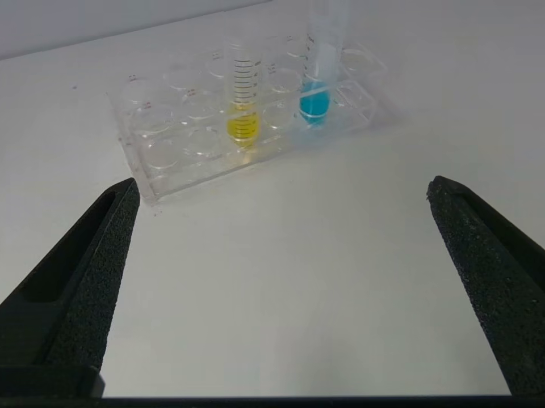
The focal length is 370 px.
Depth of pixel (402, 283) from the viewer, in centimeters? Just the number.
29.9
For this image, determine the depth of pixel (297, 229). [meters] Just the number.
0.317
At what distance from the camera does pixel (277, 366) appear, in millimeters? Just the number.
255
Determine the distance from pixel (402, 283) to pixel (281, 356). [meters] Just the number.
0.115
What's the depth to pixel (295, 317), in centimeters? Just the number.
27.5
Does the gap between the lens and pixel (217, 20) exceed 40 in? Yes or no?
no
